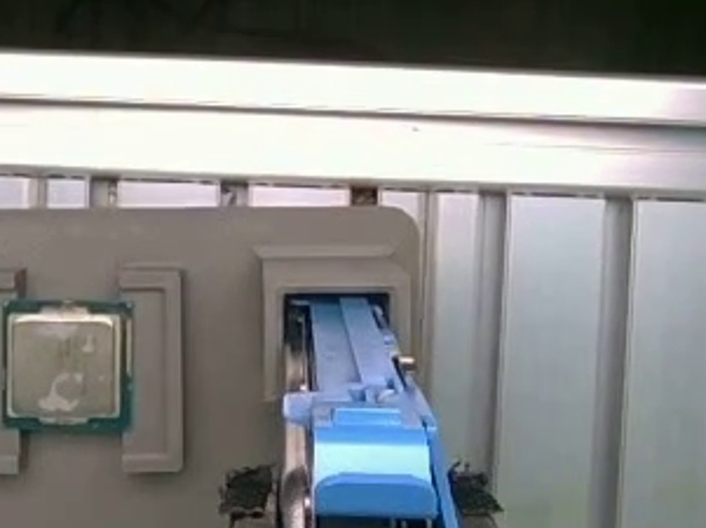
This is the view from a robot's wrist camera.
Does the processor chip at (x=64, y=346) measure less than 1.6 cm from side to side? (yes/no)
no
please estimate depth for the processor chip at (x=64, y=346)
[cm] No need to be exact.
around 26 cm
